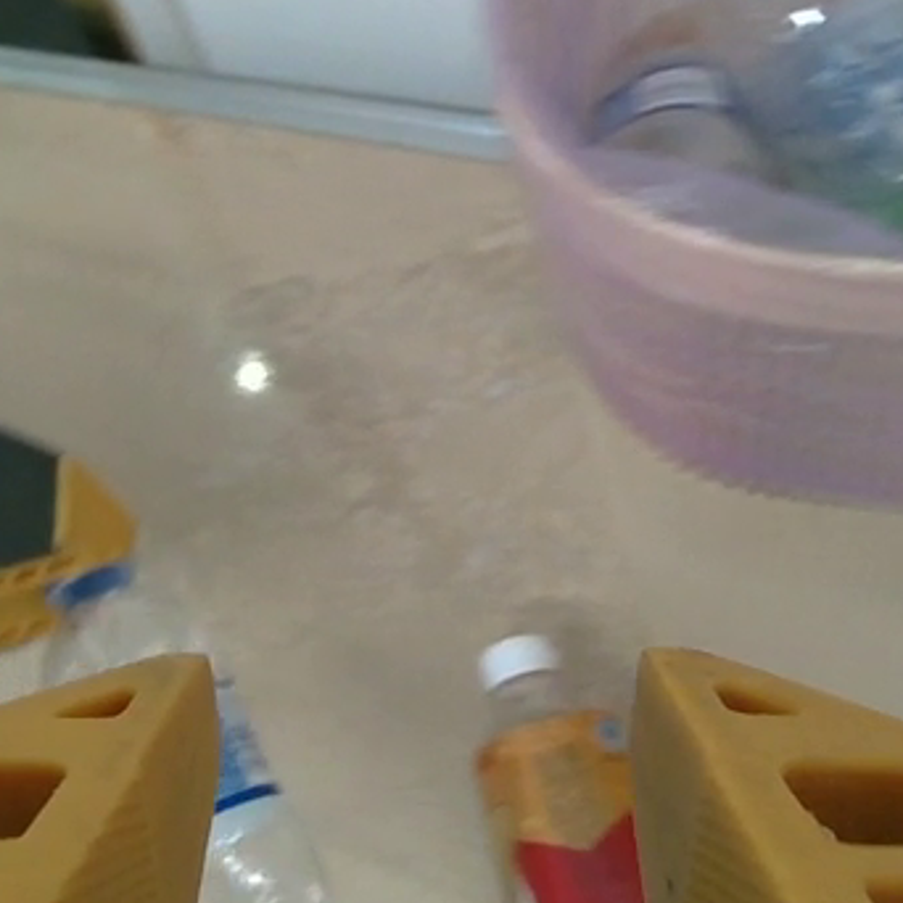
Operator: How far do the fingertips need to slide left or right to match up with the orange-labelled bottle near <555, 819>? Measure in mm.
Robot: Right 44 mm
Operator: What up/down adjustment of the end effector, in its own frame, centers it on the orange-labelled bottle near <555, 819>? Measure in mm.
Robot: Down 239 mm
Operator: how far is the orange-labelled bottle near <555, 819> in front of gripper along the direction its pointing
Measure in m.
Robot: 0.173 m
